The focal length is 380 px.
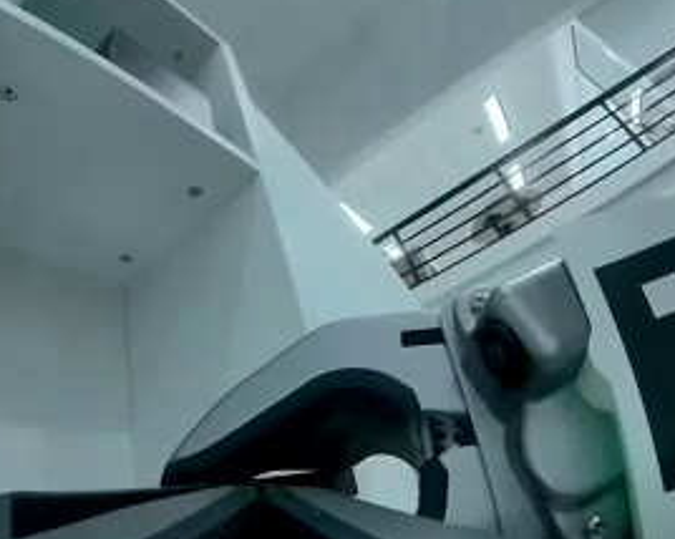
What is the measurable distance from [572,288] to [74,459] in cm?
38.9

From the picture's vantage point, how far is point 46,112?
0.746 ft

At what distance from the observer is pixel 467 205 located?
439.7 centimetres

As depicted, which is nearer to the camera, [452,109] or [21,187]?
[21,187]

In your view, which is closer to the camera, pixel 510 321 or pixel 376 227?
pixel 510 321

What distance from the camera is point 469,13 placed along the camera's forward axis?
3.609m

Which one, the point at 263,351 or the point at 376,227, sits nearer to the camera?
the point at 263,351

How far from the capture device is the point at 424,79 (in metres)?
4.170

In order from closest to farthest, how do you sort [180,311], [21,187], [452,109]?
[21,187]
[180,311]
[452,109]

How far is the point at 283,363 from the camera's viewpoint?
13.3cm

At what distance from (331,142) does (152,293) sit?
14.207 feet

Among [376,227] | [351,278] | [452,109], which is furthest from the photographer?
[376,227]

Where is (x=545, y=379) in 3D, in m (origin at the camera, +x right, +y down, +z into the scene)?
(0.050, 0.025, 0.085)

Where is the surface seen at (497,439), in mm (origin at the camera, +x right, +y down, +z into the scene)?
(45, 45, 96)

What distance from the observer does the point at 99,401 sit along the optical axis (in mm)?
327

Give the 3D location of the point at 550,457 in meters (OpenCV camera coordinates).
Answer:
(0.054, 0.045, 0.085)

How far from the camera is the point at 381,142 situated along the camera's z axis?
442.9cm

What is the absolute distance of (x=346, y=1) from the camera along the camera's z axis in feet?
11.038

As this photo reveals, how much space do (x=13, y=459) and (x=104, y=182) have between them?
0.860 ft

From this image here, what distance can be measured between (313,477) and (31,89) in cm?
31.0

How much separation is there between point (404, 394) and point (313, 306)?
186mm

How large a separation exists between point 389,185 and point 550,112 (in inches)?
85.71

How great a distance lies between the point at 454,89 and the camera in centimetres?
420.7
